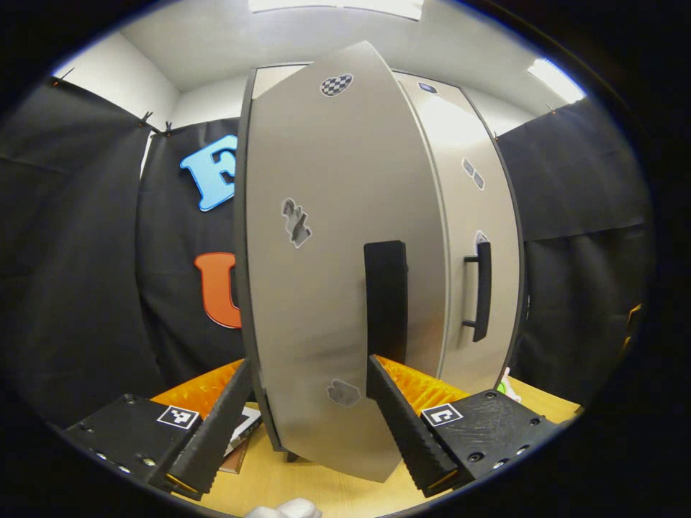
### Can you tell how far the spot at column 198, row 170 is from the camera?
71.1 cm

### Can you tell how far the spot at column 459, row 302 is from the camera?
20.1 cm

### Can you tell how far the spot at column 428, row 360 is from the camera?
19.3 cm

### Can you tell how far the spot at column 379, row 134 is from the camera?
20.9 cm

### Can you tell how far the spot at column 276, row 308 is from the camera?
27.3 cm

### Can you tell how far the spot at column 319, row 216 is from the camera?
24.3 cm

